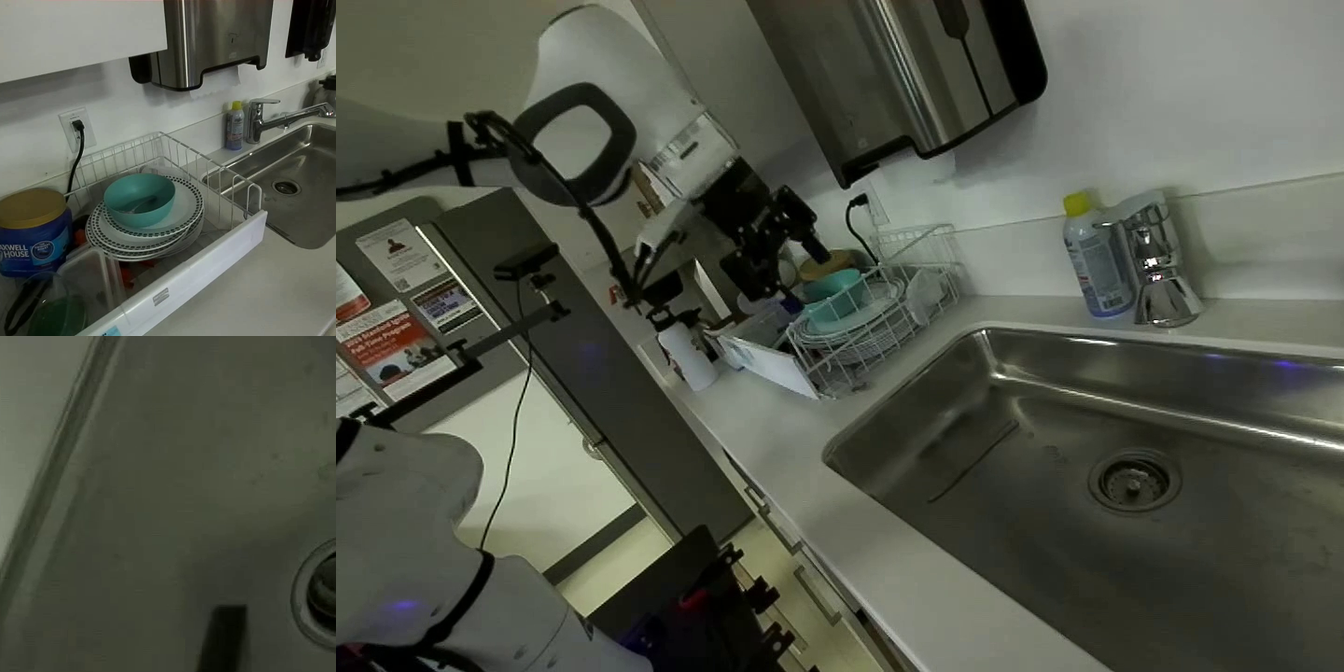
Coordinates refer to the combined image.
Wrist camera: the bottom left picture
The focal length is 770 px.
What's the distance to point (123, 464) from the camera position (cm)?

Roughly 65.8 cm from the viewpoint.

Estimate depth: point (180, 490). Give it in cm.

Close to 68.1 cm.

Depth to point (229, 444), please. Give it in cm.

Looks like 66.7 cm.

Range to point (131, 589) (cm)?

Around 72.0 cm.

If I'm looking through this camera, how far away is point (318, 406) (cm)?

Around 66.0 cm.

